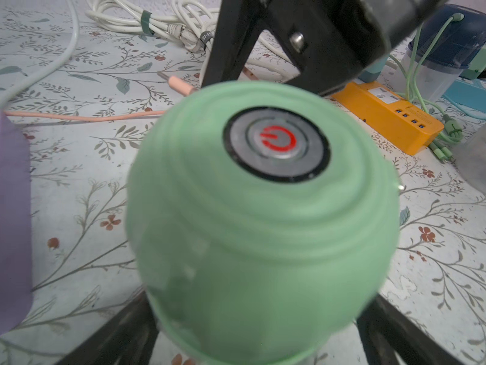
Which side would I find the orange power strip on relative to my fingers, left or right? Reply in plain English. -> Right, as far as I can tell.
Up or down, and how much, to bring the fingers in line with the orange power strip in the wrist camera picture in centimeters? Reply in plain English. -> Target offset 4.4cm up.
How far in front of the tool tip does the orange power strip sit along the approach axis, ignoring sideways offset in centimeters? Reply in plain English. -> Roughly 19.7cm ahead of the tips.
